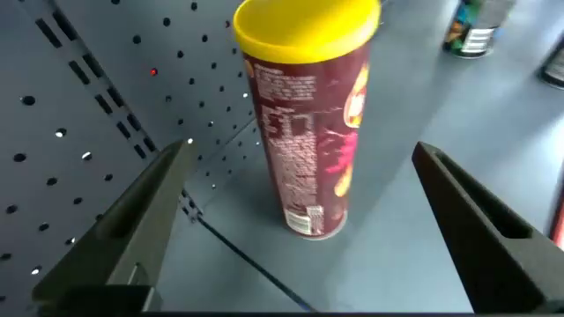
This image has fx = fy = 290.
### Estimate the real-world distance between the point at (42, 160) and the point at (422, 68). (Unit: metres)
0.464 meters

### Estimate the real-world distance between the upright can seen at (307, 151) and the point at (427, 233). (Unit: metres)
0.171 meters

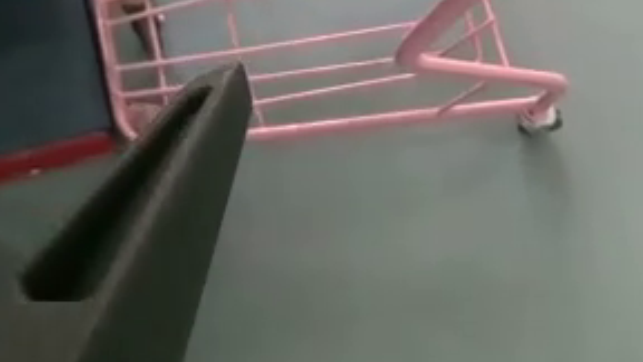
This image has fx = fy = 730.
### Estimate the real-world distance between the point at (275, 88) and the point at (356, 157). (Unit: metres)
0.152 meters

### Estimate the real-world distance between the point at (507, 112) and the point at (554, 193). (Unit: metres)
0.145 meters

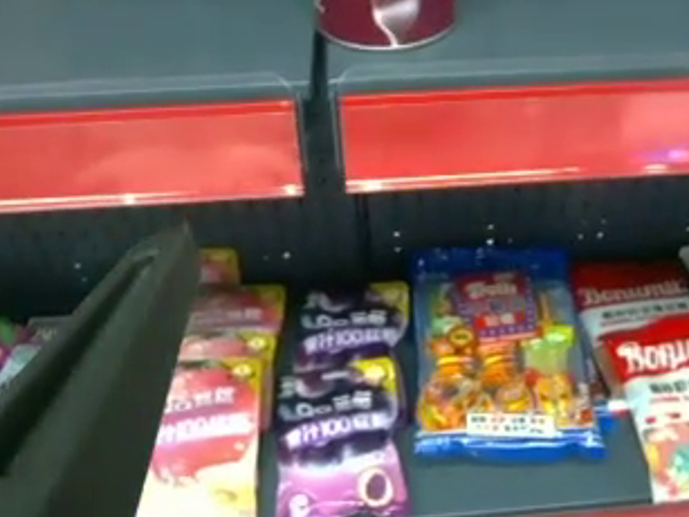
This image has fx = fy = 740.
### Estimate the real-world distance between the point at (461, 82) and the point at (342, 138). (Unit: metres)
0.054 meters

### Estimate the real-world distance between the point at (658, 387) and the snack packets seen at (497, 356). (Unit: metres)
0.146 meters

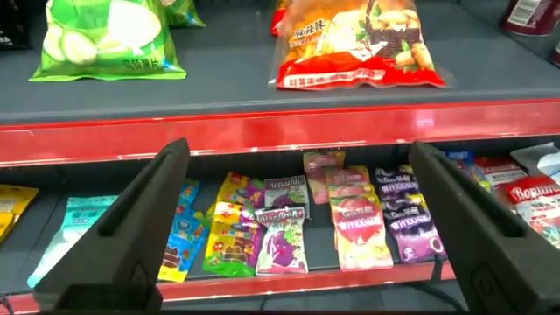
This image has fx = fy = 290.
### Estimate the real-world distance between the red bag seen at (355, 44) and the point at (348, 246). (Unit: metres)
0.444 meters

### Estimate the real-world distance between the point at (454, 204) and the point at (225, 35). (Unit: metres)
0.394 meters

